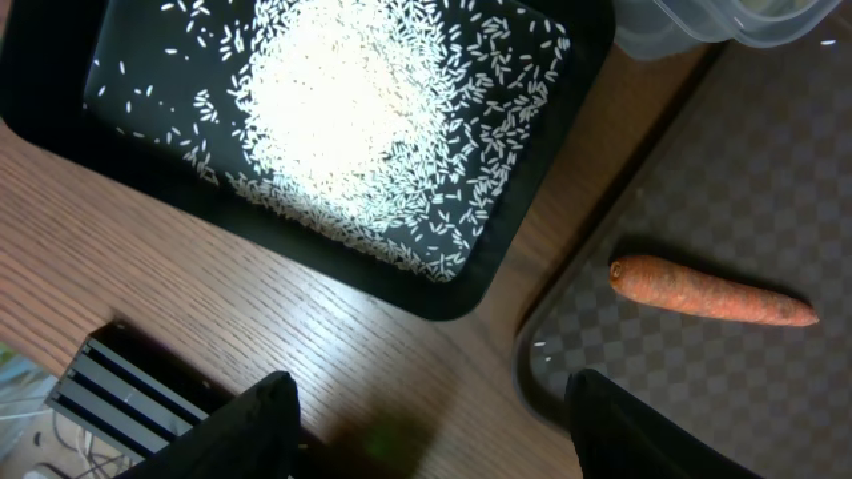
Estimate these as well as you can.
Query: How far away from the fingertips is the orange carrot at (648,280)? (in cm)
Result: Approximately 18.9 centimetres.
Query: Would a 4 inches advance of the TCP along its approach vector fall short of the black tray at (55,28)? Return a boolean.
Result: true
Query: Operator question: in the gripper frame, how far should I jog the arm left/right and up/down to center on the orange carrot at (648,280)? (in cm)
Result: Shift 12.2 centimetres to the right and 5.3 centimetres down.
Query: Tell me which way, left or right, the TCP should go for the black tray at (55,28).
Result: Pretty sure it's left.
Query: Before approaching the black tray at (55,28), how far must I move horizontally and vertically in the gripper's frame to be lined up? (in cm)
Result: The alignment correction needed for the black tray at (55,28) in the gripper's frame is 19.7 centimetres to the left and 7.3 centimetres up.
